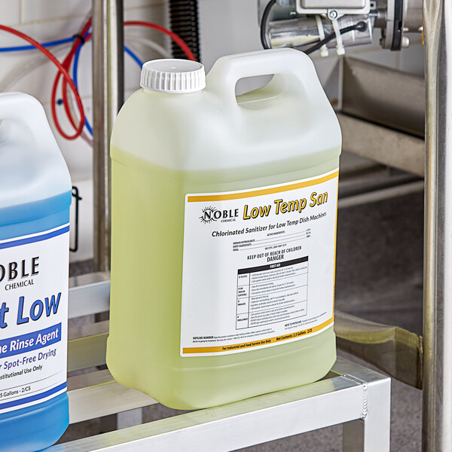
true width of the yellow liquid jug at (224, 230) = 21.1 centimetres.
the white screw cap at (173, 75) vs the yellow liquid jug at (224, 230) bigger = The yellow liquid jug.
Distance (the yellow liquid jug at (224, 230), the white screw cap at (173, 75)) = 15.2 centimetres.
